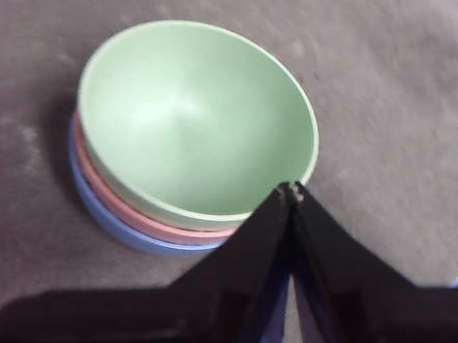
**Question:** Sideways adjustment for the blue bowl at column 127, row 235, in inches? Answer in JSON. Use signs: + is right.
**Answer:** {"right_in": -3.9}

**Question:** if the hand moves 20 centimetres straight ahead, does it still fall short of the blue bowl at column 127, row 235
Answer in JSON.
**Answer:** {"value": false}

